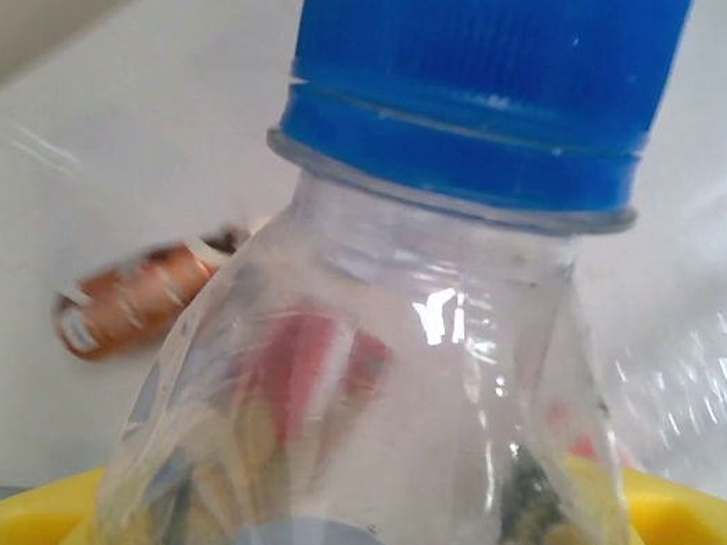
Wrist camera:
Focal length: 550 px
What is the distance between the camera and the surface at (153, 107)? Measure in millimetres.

about 485 millimetres

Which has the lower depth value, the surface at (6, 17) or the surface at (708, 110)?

the surface at (708, 110)

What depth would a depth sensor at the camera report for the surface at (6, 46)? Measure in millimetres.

about 591 millimetres

